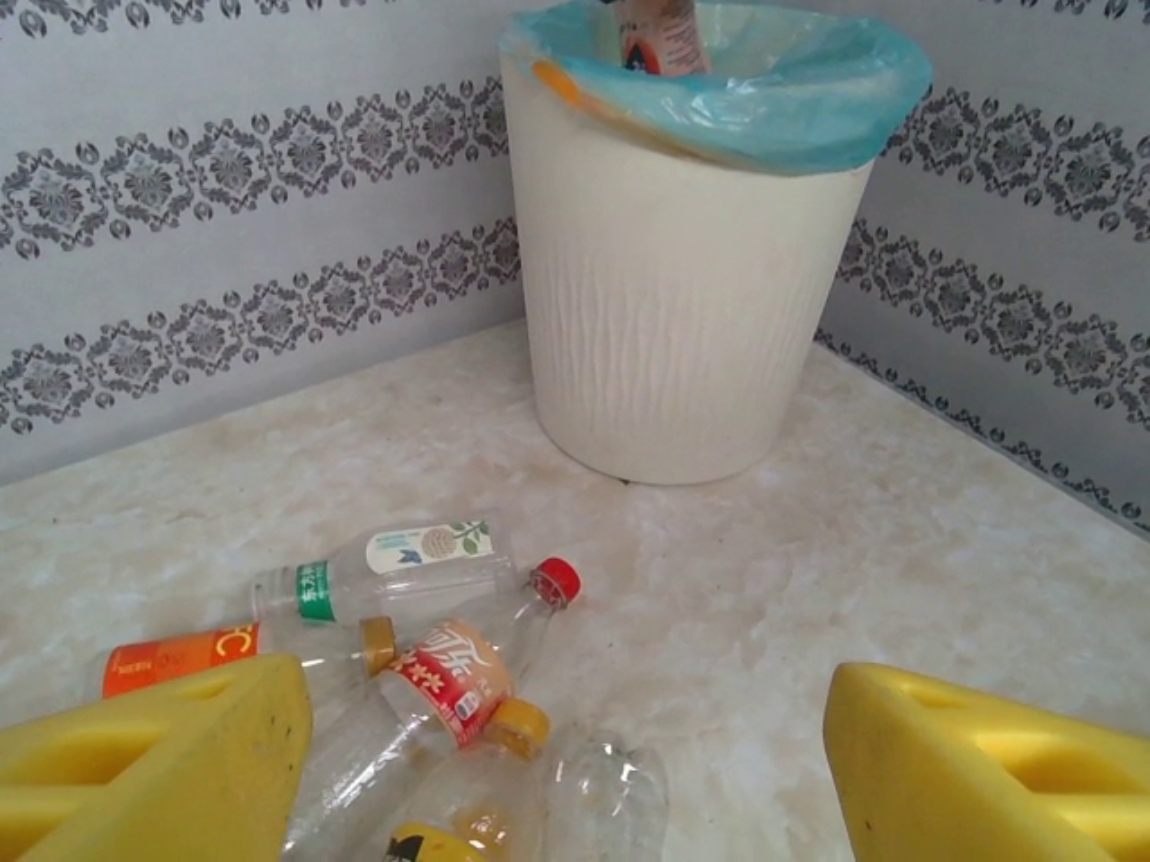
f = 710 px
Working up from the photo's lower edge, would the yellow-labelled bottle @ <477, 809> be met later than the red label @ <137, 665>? no
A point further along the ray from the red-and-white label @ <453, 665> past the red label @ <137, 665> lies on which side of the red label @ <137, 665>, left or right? left
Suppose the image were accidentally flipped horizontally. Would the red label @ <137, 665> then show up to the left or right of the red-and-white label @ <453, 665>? right
